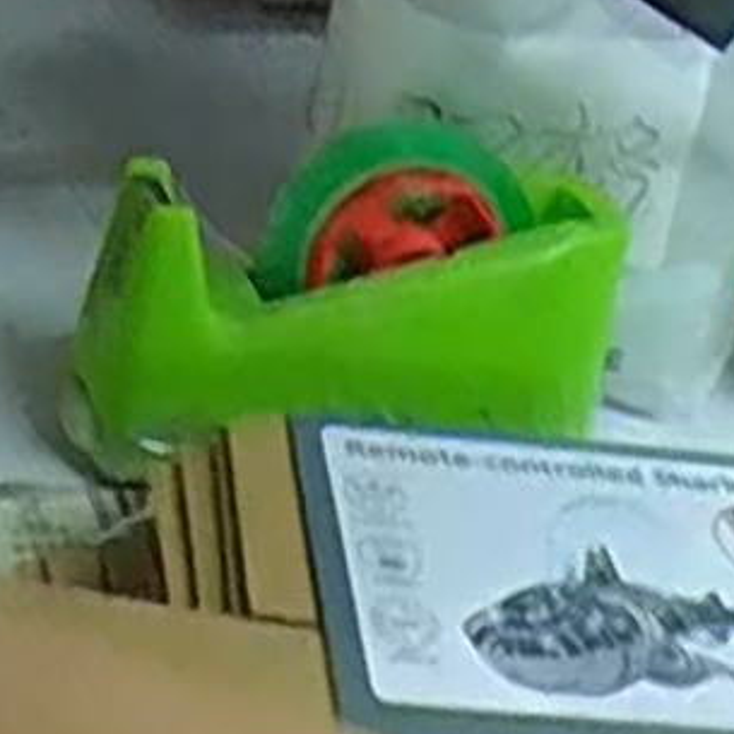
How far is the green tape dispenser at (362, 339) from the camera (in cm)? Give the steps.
Opposite edges: (78, 318), (622, 268)
Physical size ≈ 20.4 cm
Size in the image = √((622 − 78)² + (318 − 268)²) = 546 px
Focal length ≈ 1720 px
Depth = focal length × physical size / size in the image = 1720 × 20.4 / 546 = 64.3 cm
